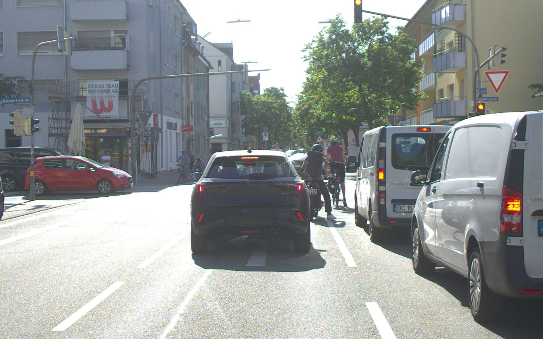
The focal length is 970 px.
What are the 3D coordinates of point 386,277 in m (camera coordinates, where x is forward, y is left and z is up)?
(11.64, -1.41, -1.34)

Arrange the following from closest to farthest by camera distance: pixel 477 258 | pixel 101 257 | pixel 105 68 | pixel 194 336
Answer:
pixel 194 336, pixel 477 258, pixel 101 257, pixel 105 68

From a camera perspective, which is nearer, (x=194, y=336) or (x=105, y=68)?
(x=194, y=336)

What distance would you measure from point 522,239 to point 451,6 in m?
61.1

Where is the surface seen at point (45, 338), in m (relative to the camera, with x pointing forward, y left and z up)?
(8.05, 1.86, -1.42)

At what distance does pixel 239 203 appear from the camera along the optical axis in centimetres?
1374

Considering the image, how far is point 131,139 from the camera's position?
186 ft

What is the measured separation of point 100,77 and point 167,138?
5487 millimetres

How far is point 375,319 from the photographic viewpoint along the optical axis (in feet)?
28.8

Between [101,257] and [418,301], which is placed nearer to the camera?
[418,301]

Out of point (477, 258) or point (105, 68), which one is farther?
point (105, 68)

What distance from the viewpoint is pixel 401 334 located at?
8.17 metres

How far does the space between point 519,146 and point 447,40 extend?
6147 cm

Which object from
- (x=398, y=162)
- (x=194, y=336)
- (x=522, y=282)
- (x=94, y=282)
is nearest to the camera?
(x=522, y=282)

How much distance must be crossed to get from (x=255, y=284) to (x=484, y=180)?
326cm

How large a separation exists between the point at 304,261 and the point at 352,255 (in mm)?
1123

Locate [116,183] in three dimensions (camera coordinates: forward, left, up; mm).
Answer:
(36453, 5749, -662)

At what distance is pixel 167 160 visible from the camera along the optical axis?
61.0m

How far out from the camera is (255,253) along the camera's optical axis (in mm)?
14254

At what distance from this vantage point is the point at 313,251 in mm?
14267

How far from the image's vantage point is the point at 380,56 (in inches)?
2513

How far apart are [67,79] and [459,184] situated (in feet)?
153

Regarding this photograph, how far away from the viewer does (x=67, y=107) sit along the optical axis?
56.6 metres
